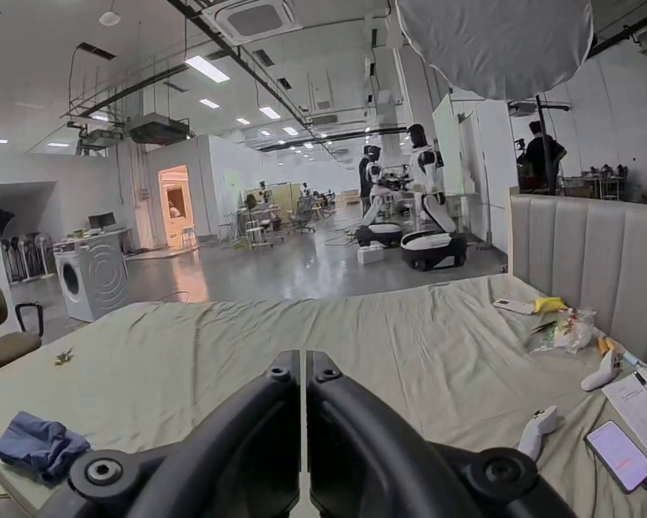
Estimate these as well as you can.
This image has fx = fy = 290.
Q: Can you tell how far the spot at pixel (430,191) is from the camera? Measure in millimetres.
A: 2757
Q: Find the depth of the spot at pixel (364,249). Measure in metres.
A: 3.677
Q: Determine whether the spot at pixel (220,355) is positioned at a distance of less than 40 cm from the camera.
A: no
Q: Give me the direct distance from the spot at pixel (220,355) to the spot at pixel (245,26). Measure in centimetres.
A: 383.6
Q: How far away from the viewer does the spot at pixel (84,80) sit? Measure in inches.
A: 189.7
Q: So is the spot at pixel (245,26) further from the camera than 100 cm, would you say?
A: yes
